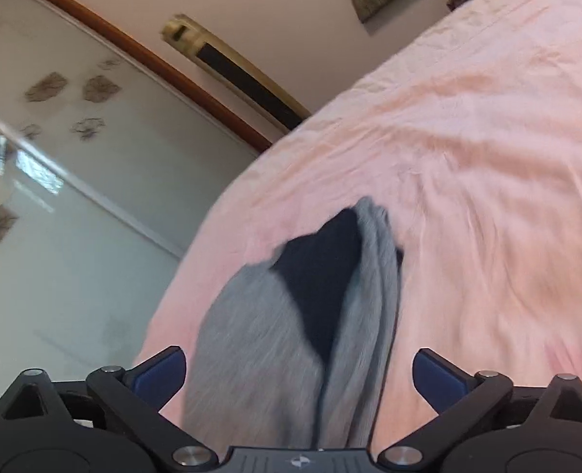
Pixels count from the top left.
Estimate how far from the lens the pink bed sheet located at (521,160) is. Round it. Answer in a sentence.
The pink bed sheet located at (521,160) sits about 0.21m away.
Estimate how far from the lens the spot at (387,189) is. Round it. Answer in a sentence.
The spot at (387,189) sits about 0.32m away.
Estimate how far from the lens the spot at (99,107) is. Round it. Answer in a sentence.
The spot at (99,107) sits about 1.14m away.
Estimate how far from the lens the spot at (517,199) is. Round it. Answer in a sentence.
The spot at (517,199) sits about 0.19m away.
